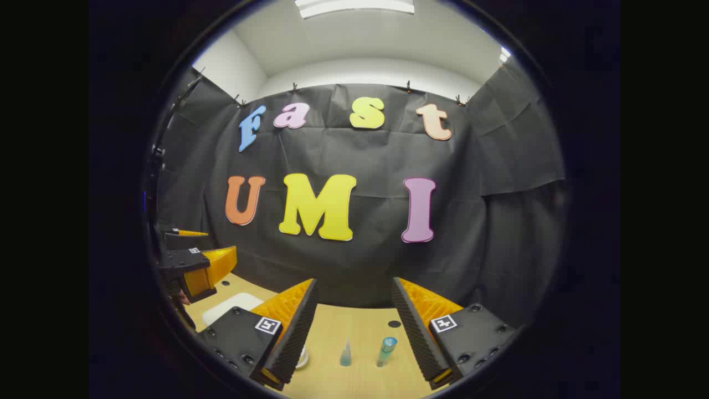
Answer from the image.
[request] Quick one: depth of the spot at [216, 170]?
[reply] 0.938 m
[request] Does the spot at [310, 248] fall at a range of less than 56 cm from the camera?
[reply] no
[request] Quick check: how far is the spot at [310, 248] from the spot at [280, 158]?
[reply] 0.536 m
